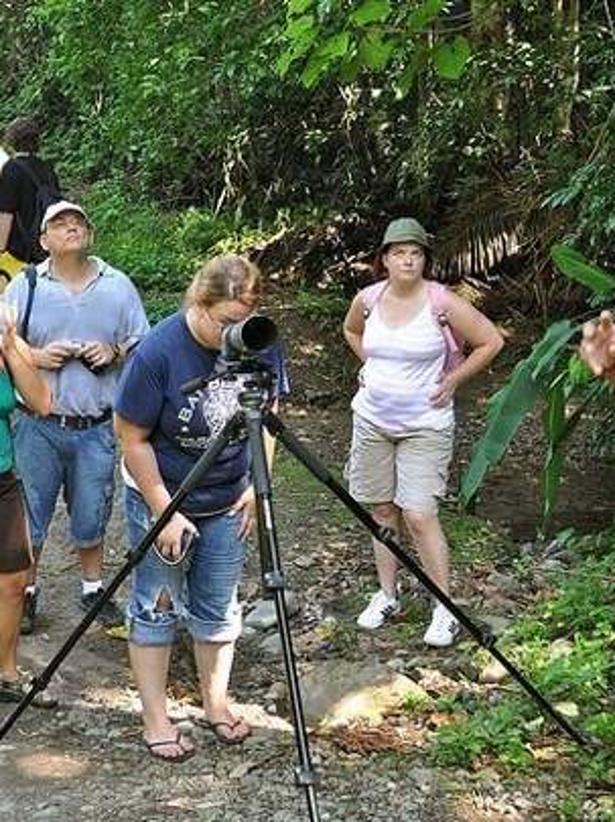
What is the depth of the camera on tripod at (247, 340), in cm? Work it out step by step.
Endpoints: (223, 337), (278, 337)
Actual span ≈ 15.0 cm
Span in the image = 278 - 223 = 55 px
Focal length ≈ 1200 px
Depth = focal length · actual span / span in the image = 1200 · 15.0 / 55 = 327.3 cm
